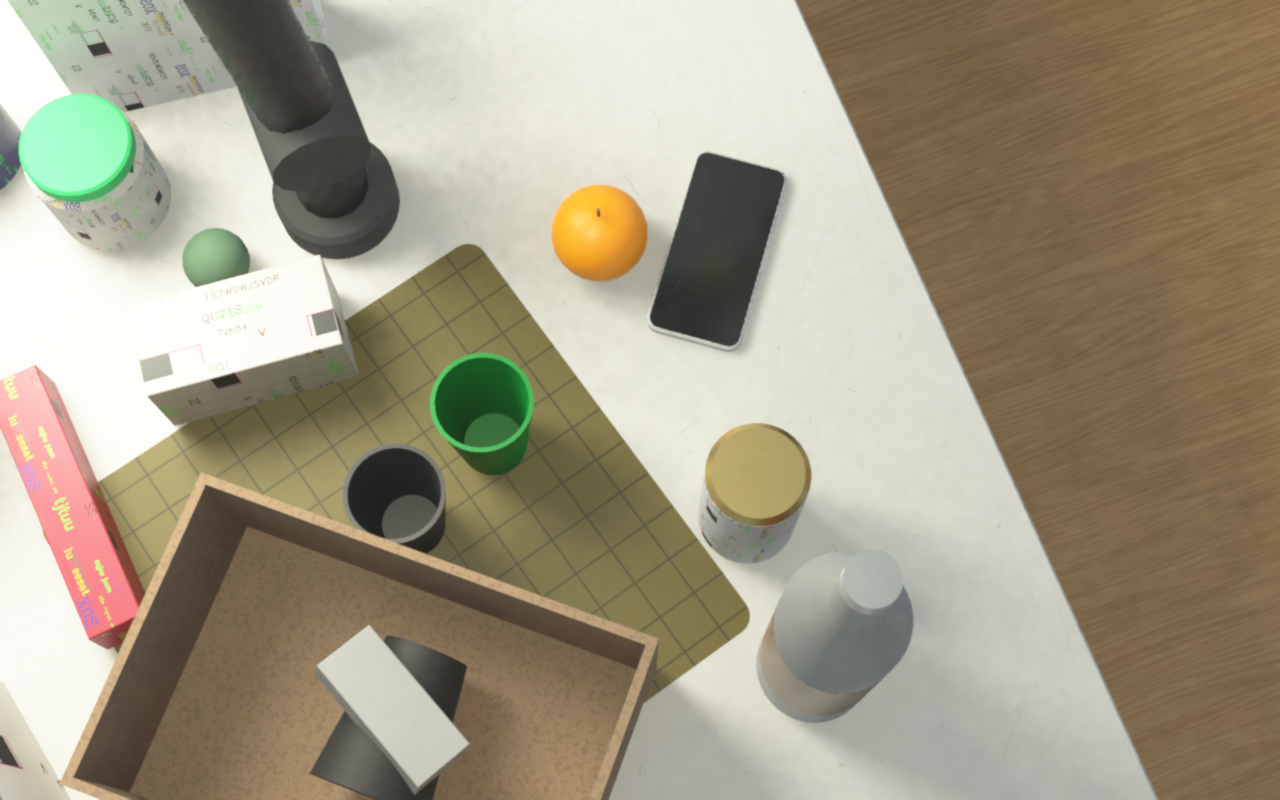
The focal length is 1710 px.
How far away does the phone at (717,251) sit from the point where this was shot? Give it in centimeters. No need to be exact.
122 cm.
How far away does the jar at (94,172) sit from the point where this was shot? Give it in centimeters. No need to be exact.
113 cm.
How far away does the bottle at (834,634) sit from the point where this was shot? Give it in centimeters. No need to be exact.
92 cm.
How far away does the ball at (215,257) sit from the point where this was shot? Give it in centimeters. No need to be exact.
117 cm.
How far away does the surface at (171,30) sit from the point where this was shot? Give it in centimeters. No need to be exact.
117 cm.
